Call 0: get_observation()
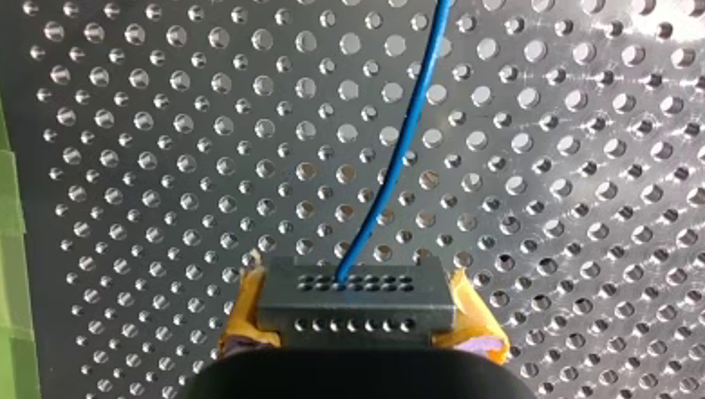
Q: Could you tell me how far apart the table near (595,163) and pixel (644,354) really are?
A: Approximately 10.6 centimetres.
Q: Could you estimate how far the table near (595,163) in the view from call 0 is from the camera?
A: Approximately 24.9 centimetres.
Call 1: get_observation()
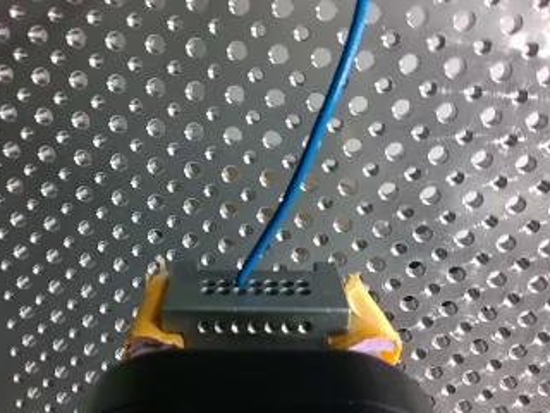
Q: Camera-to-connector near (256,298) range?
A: Approximately 11.8 centimetres.
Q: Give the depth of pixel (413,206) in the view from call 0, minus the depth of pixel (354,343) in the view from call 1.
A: 14.9 centimetres.
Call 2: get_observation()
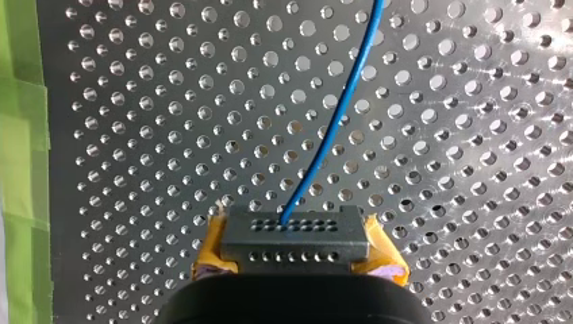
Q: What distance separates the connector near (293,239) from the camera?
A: Approximately 11.9 centimetres.
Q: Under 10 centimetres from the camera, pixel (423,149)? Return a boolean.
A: False
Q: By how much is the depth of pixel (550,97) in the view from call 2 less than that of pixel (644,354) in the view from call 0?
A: 4.4 centimetres.
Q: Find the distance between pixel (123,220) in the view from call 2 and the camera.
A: Approximately 30.5 centimetres.
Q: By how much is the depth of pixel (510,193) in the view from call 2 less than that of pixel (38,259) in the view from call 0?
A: 4.1 centimetres.
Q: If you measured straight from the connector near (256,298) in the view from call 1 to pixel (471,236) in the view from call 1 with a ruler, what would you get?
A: Approximately 18.0 centimetres.
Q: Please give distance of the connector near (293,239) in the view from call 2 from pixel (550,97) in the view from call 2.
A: Approximately 19.7 centimetres.
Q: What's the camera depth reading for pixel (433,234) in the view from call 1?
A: Approximately 26.7 centimetres.
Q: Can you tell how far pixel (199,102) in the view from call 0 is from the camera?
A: Approximately 26.2 centimetres.
